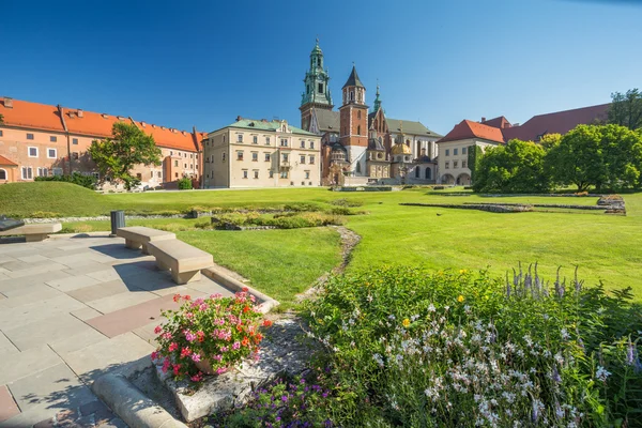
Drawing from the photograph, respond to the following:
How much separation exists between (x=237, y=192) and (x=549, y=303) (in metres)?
41.2

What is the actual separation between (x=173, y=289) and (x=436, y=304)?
4.99 metres

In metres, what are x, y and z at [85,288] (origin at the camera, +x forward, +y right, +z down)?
(6.36, -4.64, 1.46)

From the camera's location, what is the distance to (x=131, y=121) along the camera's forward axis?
65375 mm

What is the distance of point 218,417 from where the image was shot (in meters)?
2.92

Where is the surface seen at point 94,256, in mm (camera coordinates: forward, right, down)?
(8922, -6243, 1166)

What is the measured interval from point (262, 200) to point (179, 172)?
47.8 meters

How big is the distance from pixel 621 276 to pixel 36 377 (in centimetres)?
985

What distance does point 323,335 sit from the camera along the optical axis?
3520 mm

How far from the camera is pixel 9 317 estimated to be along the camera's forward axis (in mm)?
5062

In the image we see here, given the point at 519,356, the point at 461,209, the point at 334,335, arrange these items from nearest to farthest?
the point at 519,356 < the point at 334,335 < the point at 461,209

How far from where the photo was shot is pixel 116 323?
15.8ft

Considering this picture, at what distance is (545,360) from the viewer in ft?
8.37

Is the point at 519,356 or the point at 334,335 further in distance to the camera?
the point at 334,335

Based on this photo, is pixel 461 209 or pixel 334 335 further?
pixel 461 209

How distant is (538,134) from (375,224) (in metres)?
78.2

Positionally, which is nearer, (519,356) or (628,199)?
(519,356)

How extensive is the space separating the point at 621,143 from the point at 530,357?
4266 cm

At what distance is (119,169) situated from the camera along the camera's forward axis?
52406 millimetres

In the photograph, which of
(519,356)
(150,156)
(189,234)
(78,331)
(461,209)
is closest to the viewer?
(519,356)

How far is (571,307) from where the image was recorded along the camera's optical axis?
3027mm

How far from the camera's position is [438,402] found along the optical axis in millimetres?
2371

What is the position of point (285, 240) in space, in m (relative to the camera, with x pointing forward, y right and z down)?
(11.43, -1.27, 0.93)
